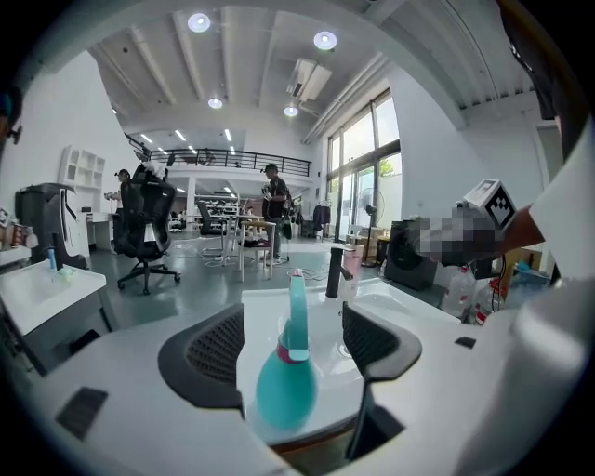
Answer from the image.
Operator: The spot at pixel (x=367, y=190) closer than the spot at pixel (x=343, y=150)?
A) Yes
B) No
Robot: A
Operator: Please compute the straight-line distance between the spot at pixel (x=335, y=352) and the spot at pixel (x=289, y=267).
A) 2.0 m
B) 3.0 m
Robot: A
Operator: How far are the spot at pixel (x=367, y=190) and the spot at pixel (x=253, y=133) from each other?
A) 2.4 m
B) 5.7 m
C) 3.7 m
Robot: B
Operator: Please determine how far apart the spot at pixel (x=343, y=150) and the spot at pixel (x=338, y=273) are.
A) 11.5 m
B) 2.9 m
C) 5.7 m
Robot: C
Operator: I'm trying to figure out if the spot at pixel (x=258, y=242) or the spot at pixel (x=338, y=273) is closer to the camera. Which?
A) the spot at pixel (x=338, y=273)
B) the spot at pixel (x=258, y=242)
Robot: A
Operator: How much farther than the spot at pixel (x=335, y=352) is the spot at pixel (x=253, y=133) from the camera?
A) 3.4 m
B) 5.4 m
C) 8.3 m
D) 13.0 m
Robot: B
